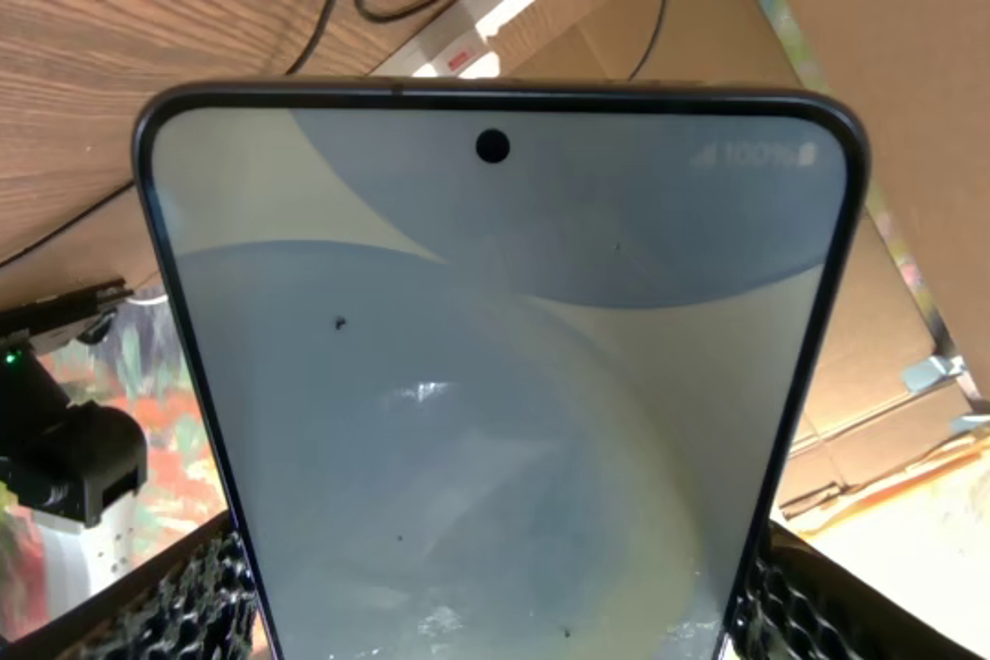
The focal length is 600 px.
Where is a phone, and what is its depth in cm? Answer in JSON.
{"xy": [503, 274], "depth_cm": 6.6}
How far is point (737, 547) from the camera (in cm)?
8.4
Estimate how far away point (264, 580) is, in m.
0.089
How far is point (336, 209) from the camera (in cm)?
6.3
